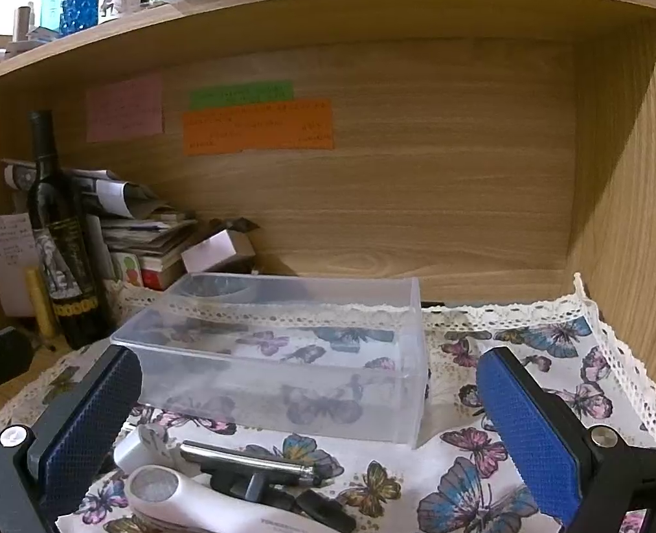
depth to the spot at pixel (272, 76): 458 mm
far object the spot at pixel (75, 292) vs the spot at pixel (129, 176): The spot at pixel (129, 176)
direct distance the spot at pixel (160, 495)–the spot at pixel (217, 94): 461 mm
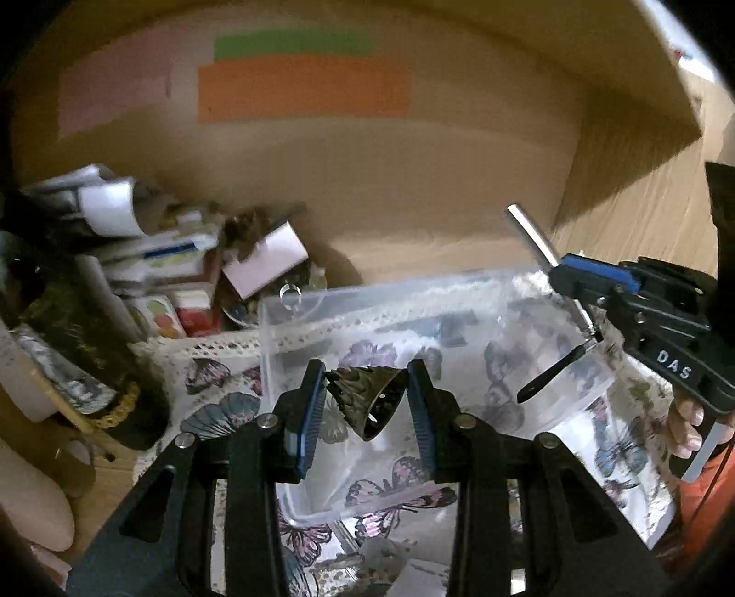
depth to the dark spiky cone-shaped clip seen at (365, 400): 103 mm
far object the cylinder seen at (533, 234) vs the spot at pixel (525, 176): The spot at pixel (525, 176)
direct distance the cylinder seen at (533, 234)–the spot at pixel (300, 147): 220 mm
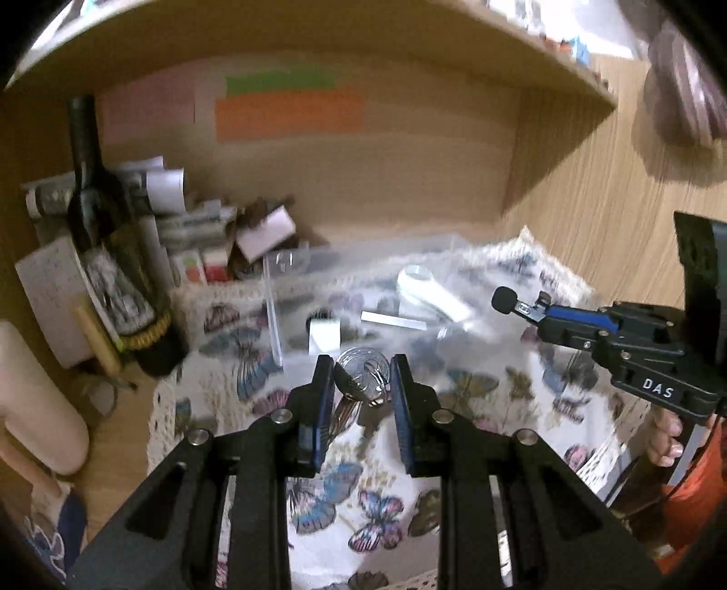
depth to the butterfly cloth seen at (355, 499): 164 mm
far object the spot at pixel (197, 242) vs the spot at pixel (334, 476): The spot at pixel (197, 242)
direct distance the spot at pixel (354, 447)–the butterfly cloth seen at (355, 499): 45 mm
